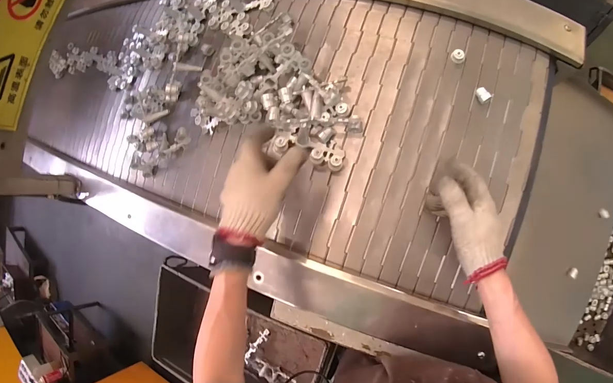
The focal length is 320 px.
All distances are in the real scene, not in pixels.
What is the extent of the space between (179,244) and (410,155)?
47.4cm

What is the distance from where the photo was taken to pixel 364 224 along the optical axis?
0.514m

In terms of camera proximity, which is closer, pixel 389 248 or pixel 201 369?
pixel 201 369

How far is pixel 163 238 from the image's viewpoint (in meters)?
0.623

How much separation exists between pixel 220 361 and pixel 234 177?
238mm

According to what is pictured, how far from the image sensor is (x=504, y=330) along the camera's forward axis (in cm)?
33.1

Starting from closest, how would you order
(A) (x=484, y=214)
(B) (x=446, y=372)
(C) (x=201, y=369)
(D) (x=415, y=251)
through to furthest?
(B) (x=446, y=372), (C) (x=201, y=369), (A) (x=484, y=214), (D) (x=415, y=251)

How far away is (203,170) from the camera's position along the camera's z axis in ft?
2.042

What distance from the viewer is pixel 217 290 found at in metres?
0.382

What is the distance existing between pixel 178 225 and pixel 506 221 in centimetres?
61.3

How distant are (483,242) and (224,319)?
34.5 centimetres

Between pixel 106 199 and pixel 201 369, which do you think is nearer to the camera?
pixel 201 369

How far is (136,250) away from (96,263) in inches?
23.80

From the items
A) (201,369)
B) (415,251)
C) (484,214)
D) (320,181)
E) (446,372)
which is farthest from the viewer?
(320,181)

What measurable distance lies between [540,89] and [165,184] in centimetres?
76.5

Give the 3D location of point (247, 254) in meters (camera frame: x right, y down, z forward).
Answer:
(-0.077, 0.080, 0.399)

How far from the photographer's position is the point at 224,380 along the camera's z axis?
1.062ft

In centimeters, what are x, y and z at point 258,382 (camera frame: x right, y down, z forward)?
(-15.9, 57.6, 83.6)

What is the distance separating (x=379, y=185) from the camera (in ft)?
1.671

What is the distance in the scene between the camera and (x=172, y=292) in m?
0.782

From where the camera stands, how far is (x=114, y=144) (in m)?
0.730

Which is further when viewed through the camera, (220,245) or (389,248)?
(389,248)

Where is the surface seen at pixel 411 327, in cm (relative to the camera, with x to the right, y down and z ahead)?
(16.6, 21.6, 45.5)
